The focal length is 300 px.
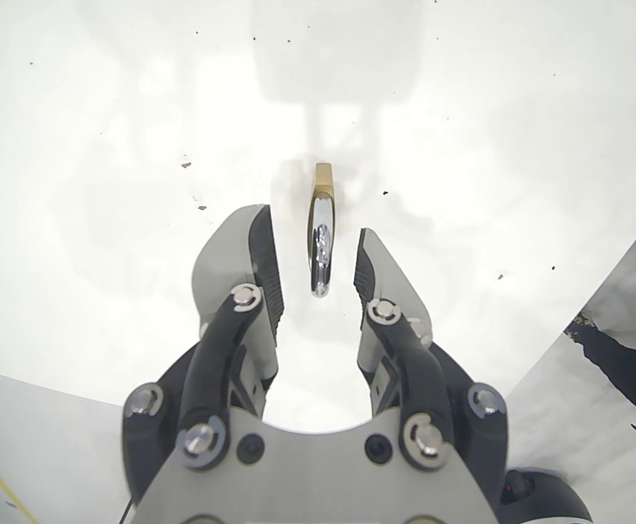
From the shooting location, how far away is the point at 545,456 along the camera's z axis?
160.2cm

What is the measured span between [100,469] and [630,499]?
11.843 feet

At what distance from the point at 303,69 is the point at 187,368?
124 mm

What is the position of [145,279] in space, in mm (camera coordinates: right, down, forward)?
(-109, 11, 190)

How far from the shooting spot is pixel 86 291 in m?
0.196

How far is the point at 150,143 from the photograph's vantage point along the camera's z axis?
0.144 m

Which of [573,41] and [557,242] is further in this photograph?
[557,242]

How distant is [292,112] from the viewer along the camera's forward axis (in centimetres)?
13.5

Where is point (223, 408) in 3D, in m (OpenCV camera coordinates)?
(-0.021, 0.032, 0.067)

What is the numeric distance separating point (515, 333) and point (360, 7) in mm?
222

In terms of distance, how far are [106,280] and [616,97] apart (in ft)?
0.979

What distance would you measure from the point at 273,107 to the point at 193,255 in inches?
3.84

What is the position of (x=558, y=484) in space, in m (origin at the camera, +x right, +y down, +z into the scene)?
(1.309, 1.221, 1.592)

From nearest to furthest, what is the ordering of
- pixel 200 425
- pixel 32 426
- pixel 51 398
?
pixel 200 425 → pixel 51 398 → pixel 32 426

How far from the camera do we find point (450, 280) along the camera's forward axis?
18.8 cm

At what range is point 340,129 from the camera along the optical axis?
13.9 centimetres

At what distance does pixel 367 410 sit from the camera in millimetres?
268

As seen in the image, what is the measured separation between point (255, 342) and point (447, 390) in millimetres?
50

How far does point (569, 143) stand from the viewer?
140 mm

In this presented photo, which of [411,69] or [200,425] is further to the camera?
[411,69]

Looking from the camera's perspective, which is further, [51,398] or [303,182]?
[51,398]

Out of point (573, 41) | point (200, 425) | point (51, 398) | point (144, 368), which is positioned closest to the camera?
point (200, 425)

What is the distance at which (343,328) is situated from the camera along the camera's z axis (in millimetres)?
212
